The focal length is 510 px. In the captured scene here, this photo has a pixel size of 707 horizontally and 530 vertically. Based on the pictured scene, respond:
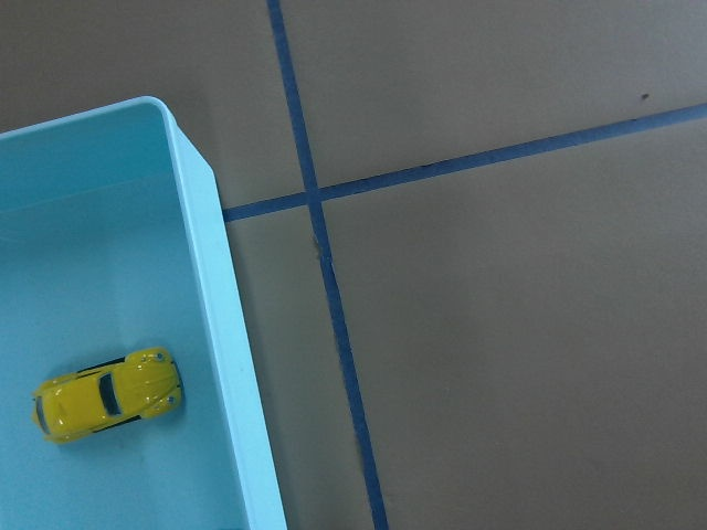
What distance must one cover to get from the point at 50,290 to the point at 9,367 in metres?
0.066

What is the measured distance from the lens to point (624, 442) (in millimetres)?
367

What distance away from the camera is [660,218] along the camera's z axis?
378 mm

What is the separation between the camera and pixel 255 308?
0.387 meters

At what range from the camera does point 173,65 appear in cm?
40.4

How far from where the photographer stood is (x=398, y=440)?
375 mm

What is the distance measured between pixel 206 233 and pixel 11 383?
212mm

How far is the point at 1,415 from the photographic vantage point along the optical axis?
0.387 meters

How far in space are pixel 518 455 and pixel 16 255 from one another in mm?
410

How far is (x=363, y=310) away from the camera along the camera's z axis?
0.383 m

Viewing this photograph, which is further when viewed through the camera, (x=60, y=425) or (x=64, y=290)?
(x=64, y=290)

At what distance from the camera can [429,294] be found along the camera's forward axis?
0.382 m

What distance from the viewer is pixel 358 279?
38.5cm

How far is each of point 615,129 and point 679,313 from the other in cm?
14.4

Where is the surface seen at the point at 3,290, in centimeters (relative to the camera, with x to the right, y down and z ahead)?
(-27.2, 2.1, 39.4)

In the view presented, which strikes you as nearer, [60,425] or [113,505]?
[60,425]

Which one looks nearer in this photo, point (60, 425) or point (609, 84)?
point (60, 425)

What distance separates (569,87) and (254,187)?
0.828 ft

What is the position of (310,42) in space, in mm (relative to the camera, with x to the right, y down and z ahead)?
(-35, -174, 401)

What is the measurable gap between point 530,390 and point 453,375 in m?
0.057

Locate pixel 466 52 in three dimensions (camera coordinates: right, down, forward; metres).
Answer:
(0.086, -0.163, 0.395)
